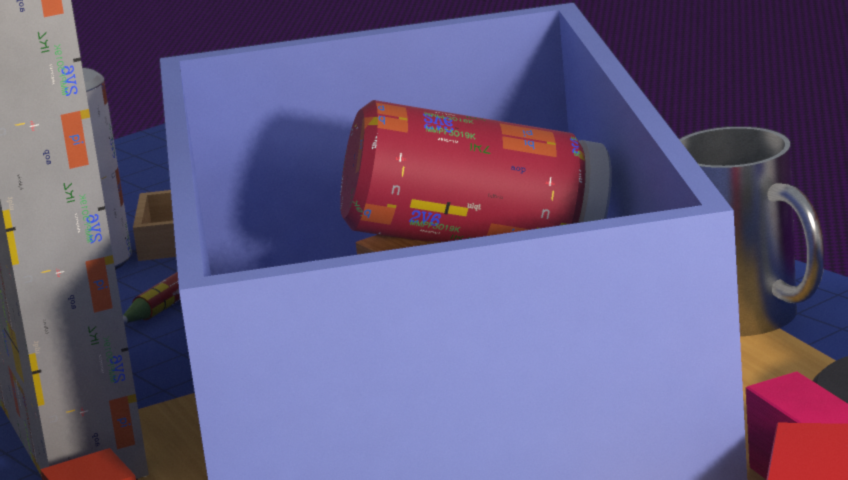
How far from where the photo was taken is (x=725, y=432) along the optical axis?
1074 millimetres

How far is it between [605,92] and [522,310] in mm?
252

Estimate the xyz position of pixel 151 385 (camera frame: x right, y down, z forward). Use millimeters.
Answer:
(-163, 87, 1324)

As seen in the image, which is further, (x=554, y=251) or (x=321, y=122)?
(x=321, y=122)

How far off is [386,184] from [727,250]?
225 mm

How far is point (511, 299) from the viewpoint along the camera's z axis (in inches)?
40.68

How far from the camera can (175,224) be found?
108.9 cm

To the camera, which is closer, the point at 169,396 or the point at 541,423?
the point at 541,423

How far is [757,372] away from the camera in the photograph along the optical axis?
125.8 cm

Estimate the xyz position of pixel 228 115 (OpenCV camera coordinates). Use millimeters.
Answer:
(-121, -77, 1368)

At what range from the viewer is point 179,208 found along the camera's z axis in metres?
1.109

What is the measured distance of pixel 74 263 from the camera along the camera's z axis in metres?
1.158

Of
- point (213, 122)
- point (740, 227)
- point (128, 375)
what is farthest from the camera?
point (213, 122)

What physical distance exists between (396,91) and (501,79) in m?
0.066

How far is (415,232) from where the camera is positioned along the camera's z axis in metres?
1.212

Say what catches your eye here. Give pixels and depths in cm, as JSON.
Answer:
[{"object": "jar", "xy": [466, 175], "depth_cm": 119.7}]

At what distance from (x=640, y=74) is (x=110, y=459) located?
3.518 metres

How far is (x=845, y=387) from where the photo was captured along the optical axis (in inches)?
45.31
